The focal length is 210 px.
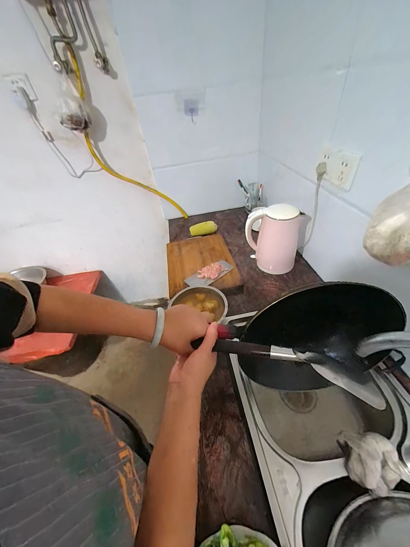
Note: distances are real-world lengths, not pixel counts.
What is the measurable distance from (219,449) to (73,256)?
1496mm

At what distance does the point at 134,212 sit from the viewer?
1.321 metres

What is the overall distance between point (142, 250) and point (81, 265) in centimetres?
45.8

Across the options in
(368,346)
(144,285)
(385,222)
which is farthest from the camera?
(144,285)

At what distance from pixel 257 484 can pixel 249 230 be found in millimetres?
692

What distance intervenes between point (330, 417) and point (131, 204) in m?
1.356

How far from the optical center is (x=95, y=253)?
4.940 feet

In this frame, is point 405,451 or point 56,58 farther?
point 56,58

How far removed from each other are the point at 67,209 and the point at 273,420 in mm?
1518

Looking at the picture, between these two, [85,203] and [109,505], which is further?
[85,203]

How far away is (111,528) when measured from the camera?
180 millimetres

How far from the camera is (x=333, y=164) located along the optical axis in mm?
601

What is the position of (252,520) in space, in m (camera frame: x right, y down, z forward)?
(0.088, 0.456, 0.386)

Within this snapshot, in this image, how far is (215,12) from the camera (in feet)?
1.546

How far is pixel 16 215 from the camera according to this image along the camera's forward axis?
133.2cm

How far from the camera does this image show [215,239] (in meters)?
1.015

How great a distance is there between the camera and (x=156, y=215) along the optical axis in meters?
1.333

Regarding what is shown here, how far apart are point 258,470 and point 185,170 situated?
4.075ft

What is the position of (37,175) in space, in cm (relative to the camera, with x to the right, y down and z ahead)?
(-98.3, -57.2, 122.4)

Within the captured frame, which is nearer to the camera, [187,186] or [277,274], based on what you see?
[277,274]

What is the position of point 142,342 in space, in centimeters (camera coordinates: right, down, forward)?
(-51.2, 57.0, 171.6)

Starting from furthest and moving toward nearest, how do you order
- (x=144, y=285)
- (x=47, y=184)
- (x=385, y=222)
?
(x=144, y=285)
(x=47, y=184)
(x=385, y=222)

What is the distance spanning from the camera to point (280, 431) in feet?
2.060
